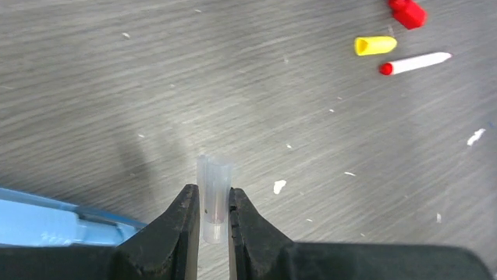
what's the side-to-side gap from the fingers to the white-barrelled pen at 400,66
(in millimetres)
right: 142 millimetres
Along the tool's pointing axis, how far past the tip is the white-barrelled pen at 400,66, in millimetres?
133 millimetres
